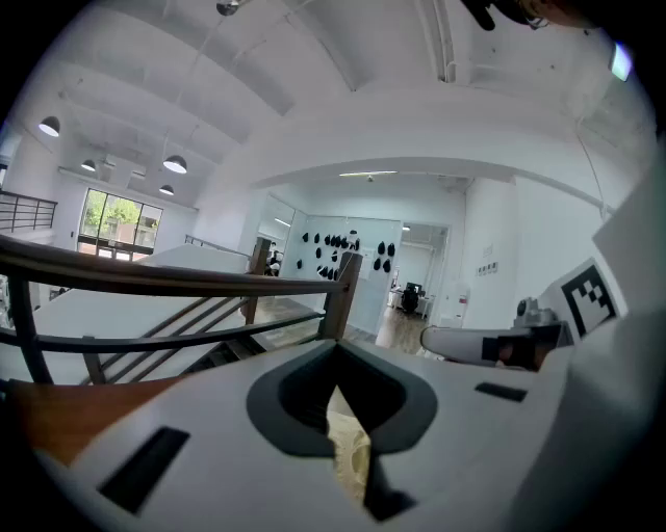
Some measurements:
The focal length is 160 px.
**Where along the depth axis is pixel (424,163), counting from the camera in m?**
1.09m.

**Pixel (333,256) and pixel (445,267): which one is nearer to the camera?**
Pixel (445,267).

**distance from camera to pixel (200,355) in m?**
1.37m.

**Can you estimate how far pixel (246,288) is from pixel (412,335) in m?**
3.72m.

**Compared with pixel (265,135), is pixel (412,335) farther from the camera? Answer yes or no.**
Yes.

**Could you estimate how far pixel (246,288) is from the camera in m?**
0.49m.

**Give the 3D distance separating pixel (333,256) and pixel (200,355). Answer in m.**
2.98m.

